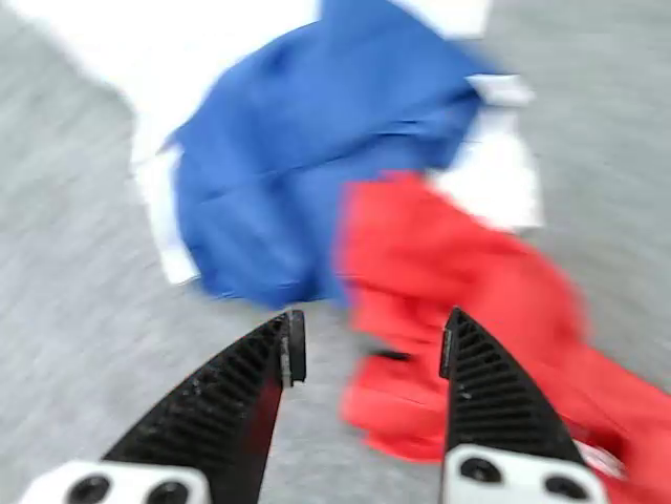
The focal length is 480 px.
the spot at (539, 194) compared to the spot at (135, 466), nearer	The spot at (135, 466).
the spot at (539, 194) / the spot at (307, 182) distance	14.7cm.
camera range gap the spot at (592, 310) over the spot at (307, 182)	5.4cm.
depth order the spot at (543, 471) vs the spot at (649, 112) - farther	The spot at (649, 112).
